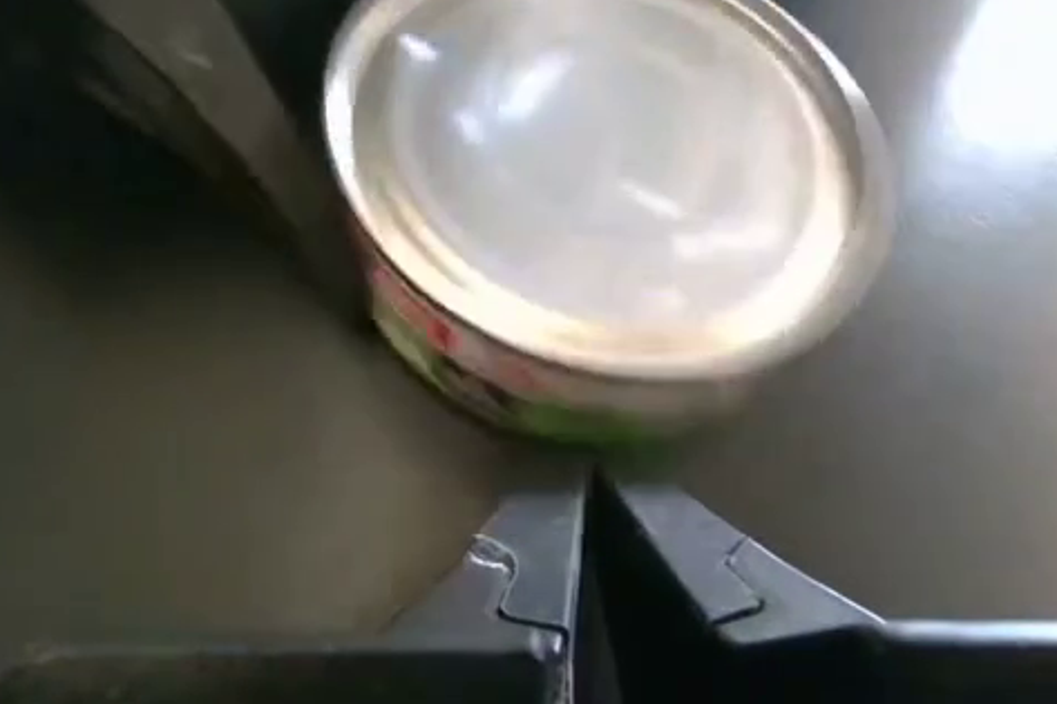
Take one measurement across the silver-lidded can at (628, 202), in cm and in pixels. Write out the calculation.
True size ≈ 8.0 cm
Endpoints: (349, 202), (890, 202)
Size in pixels = 890 - 349 = 541 px
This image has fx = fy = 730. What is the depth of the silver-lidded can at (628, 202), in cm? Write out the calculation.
Distance = focal length * true size / size in pixels = 730 * 8.0 / 541 = 10.8 cm
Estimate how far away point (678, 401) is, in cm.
10.3
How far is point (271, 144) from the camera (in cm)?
10.6
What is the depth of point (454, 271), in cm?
9.6
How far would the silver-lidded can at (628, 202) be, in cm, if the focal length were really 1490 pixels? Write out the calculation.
Distance = focal length * true size / size in pixels = 1490 * 8.0 / 541 = 22.0 cm
